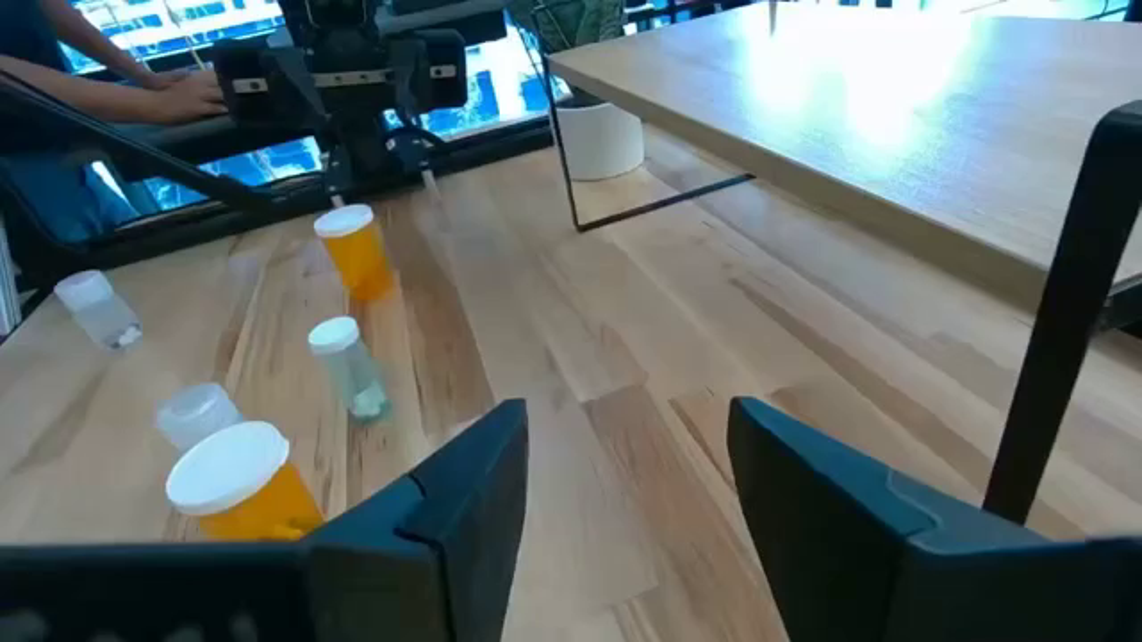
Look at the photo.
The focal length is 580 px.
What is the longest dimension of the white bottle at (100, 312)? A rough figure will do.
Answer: 0.07 m.
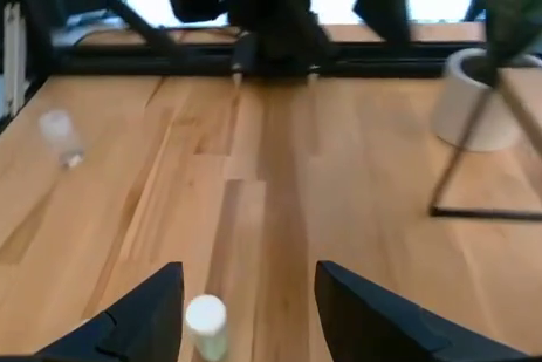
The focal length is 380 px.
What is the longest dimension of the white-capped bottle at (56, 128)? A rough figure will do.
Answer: 0.07 m.
